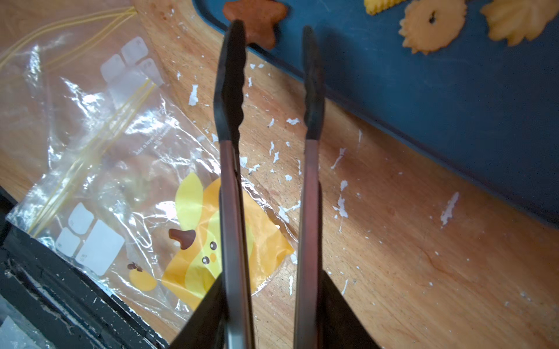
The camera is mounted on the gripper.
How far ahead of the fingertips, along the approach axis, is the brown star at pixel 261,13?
5.6 inches.

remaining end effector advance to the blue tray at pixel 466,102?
4.1 inches.

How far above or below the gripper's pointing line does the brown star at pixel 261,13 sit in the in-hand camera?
Up 4.9 inches.

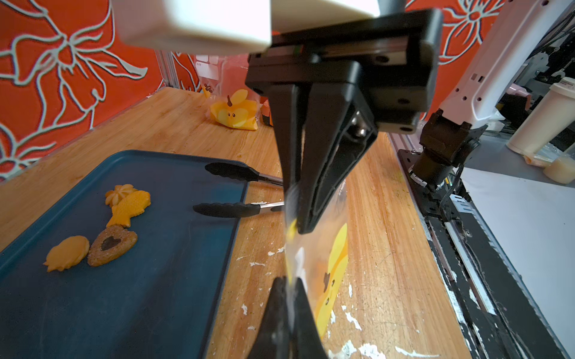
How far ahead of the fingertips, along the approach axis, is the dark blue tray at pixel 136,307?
3.0 inches.

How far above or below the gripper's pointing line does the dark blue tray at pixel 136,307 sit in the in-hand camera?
Down 5.5 inches.

